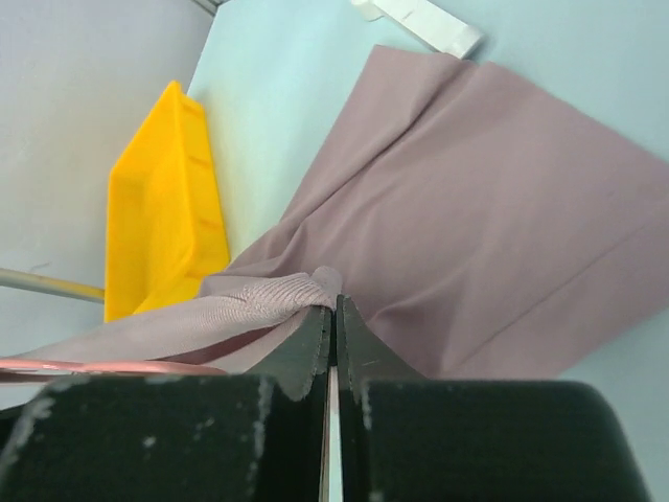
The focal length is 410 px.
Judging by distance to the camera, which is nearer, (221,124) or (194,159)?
(194,159)

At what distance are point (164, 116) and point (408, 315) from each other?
599 mm

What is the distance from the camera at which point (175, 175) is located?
71.0cm

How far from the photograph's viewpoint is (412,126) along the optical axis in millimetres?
374

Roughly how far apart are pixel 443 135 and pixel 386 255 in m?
0.112

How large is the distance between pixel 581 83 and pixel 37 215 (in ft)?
2.733

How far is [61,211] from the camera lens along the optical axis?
0.742 m

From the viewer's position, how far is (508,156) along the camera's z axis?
299 millimetres

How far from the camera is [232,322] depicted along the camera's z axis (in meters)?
0.181

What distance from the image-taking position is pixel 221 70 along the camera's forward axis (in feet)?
2.307

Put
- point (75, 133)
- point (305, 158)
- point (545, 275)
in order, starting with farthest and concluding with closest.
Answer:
point (75, 133), point (305, 158), point (545, 275)

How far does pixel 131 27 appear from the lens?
75.8 centimetres

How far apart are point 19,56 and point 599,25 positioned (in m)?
0.819

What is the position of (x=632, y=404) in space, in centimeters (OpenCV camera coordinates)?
(15.6, 8.0, 21.4)

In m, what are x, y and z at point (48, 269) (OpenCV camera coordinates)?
(-0.536, 0.028, 0.745)

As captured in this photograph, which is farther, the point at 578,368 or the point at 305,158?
the point at 305,158

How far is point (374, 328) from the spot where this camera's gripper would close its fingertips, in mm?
198

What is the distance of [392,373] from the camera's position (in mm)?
77

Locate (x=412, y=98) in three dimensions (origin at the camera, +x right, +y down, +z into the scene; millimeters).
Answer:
(68, -144, 379)

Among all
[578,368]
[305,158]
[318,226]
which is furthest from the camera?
[305,158]

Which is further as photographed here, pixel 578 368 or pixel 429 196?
pixel 429 196

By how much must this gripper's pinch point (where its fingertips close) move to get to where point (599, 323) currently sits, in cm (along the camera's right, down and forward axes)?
(15.1, 2.3, 8.4)

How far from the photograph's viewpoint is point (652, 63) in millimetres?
250

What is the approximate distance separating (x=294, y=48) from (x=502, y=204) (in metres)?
0.400

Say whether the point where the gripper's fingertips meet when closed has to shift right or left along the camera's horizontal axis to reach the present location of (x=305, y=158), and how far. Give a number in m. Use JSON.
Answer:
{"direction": "left", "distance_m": 0.037}

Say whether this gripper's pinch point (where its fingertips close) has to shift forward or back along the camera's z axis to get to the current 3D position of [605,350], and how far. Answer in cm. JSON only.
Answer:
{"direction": "forward", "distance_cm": 7.9}

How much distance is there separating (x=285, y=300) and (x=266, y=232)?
0.315 meters
